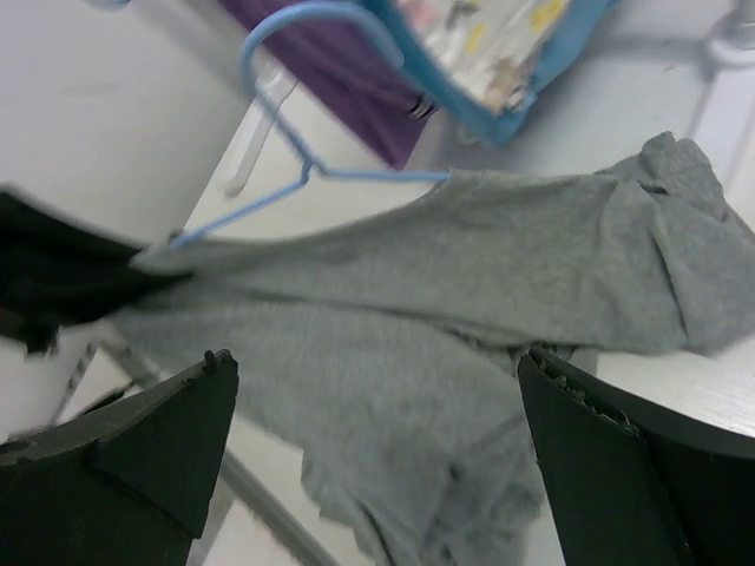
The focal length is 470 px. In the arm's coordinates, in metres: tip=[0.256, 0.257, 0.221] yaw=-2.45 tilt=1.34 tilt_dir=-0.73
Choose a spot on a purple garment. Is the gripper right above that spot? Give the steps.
Purple garment: pixel (328, 56)
Spot straight below the gripper: (559, 437)
Error right in the picture ≈ -0.074 m
Error up in the picture ≈ 0.251 m
Picture right, in the arm's axes = (cos(yaw), sin(yaw)) = (cos(-2.45), sin(-2.45)) = (-0.770, -0.638)
Picture up, in the arm's axes = (-sin(yaw), cos(yaw)) = (0.638, -0.770)
Move = error right * picture right + error up * picture up = -0.074 * (-0.770, -0.638) + 0.251 * (0.638, -0.770) = (0.217, -0.146) m
Goal = tip + move = (0.256, 0.257) + (0.217, -0.146) = (0.473, 0.111) m
Distance to move = sqrt(0.217^2 + (-0.146)^2) = 0.262 m
Lined up (within 0.02 m)? 0.262 >= 0.02, so no
